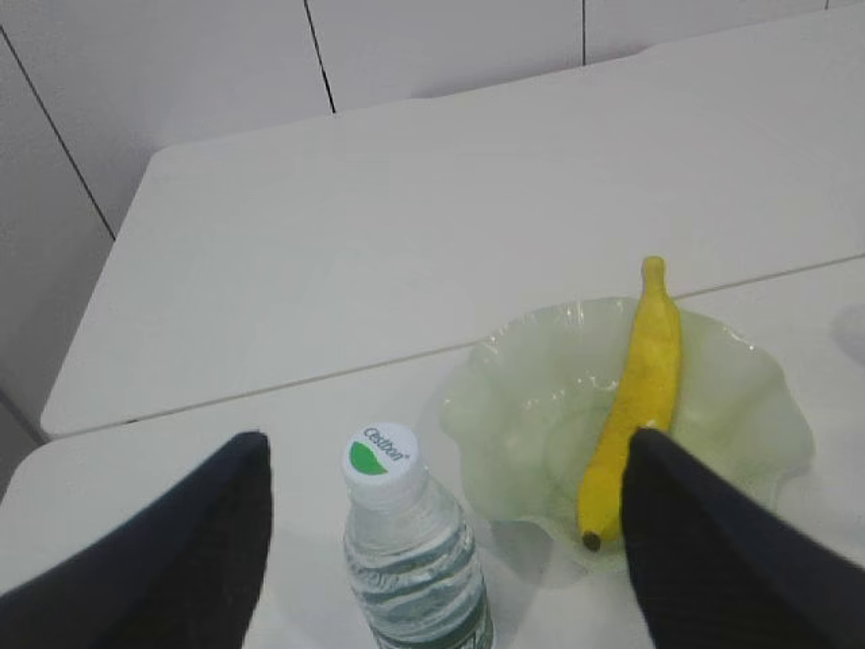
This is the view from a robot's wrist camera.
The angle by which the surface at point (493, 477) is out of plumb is 39°.
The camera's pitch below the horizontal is 39°.
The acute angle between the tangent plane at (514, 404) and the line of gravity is 38°.
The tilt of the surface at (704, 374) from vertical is 42°.
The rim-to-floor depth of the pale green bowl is 5 cm.
